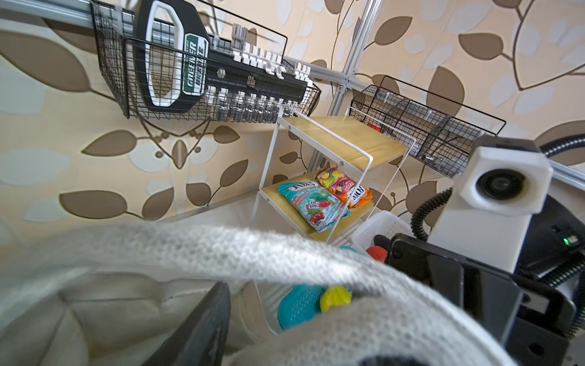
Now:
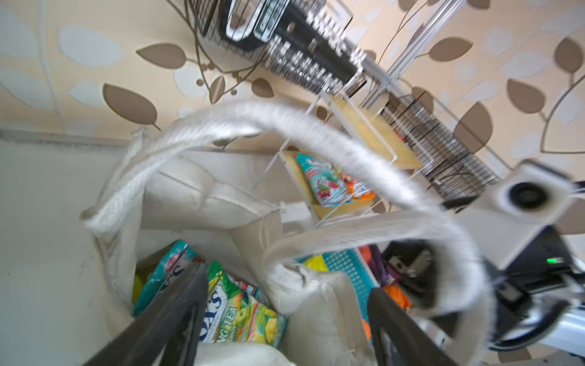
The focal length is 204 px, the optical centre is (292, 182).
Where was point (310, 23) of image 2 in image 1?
[239, 61]
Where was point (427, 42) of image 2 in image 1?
[369, 31]
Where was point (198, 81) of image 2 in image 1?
[157, 154]
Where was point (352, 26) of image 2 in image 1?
[291, 46]
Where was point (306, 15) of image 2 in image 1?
[232, 56]
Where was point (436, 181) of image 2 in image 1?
[428, 158]
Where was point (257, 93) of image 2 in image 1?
[221, 141]
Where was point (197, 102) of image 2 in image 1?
[163, 174]
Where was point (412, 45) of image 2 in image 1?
[357, 40]
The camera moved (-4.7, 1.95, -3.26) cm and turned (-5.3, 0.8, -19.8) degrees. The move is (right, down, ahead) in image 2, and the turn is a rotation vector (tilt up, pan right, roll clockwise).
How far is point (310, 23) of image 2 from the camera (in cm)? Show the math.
Match in image 1: (239, 61)
Lens distortion: small, but non-square pixels can throw off triangulation
Estimated depth ≈ 33.3 cm
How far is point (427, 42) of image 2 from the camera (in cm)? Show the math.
Match in image 1: (369, 31)
Lens distortion: small, but non-square pixels can throw off triangulation
Estimated depth ≈ 71.4 cm
